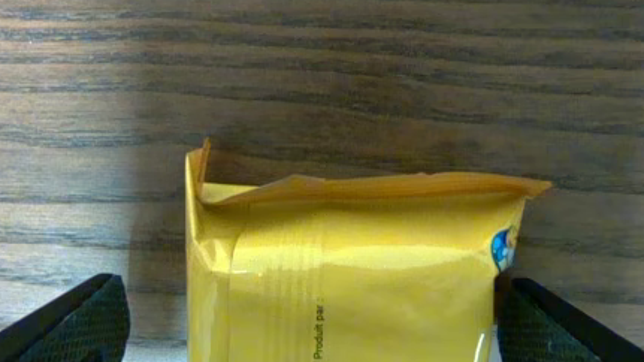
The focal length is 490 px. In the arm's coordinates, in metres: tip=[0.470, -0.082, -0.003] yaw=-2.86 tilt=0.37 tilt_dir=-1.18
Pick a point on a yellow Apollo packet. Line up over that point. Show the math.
Yellow Apollo packet: pixel (344, 270)
Where the gripper would land: (304, 302)
Gap right in the image ≈ 0.006 m
Gap up in the image ≈ 0.015 m
Image right, in the arm's axes = (cos(yaw), sin(yaw)) = (cos(-2.86), sin(-2.86)) = (-0.961, -0.278)
Image up, in the arm's axes = (-sin(yaw), cos(yaw)) = (0.278, -0.961)
Move = gap right · image right + gap up · image up = 0.006 · (-0.961, -0.278) + 0.015 · (0.278, -0.961) = (-0.002, -0.016) m
Goal = tip + move = (0.470, -0.082) + (-0.002, -0.016) = (0.468, -0.098) m
Distance to move = √((-0.002)² + (-0.016)²) = 0.016 m
Already lined up (within 0.02 m)? 0.016 < 0.02, so yes
